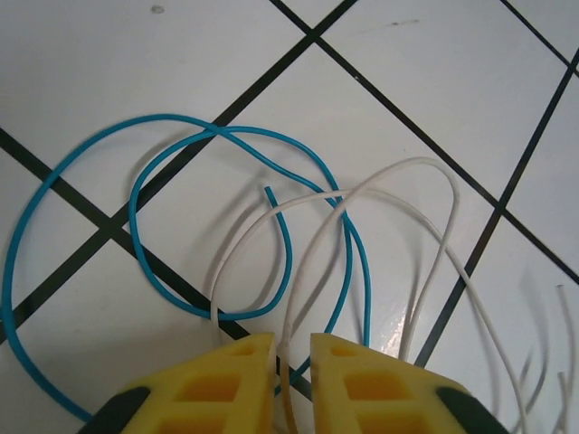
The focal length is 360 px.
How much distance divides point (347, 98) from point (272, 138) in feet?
0.116

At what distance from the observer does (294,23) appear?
0.133 metres

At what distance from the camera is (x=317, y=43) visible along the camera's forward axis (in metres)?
0.134

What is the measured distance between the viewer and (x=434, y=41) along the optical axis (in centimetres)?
15.4

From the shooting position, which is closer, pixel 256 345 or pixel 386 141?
pixel 256 345

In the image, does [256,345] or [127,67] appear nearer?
[256,345]

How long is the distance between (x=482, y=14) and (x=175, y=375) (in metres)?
0.197

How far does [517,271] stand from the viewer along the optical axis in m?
0.138

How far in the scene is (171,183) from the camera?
0.106 m

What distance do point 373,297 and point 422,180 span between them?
0.161ft

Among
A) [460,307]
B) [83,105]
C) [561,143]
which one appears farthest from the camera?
[561,143]

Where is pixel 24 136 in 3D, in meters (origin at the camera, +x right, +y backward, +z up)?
(-0.072, -0.097, 0.022)

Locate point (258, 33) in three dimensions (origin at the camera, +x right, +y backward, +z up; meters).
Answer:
(-0.011, -0.127, 0.067)

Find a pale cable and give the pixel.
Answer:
(423, 161)

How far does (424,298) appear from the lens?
4.82 inches

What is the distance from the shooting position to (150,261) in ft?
0.326

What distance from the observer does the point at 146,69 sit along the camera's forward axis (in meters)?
0.112

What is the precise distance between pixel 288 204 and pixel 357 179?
2.9 centimetres
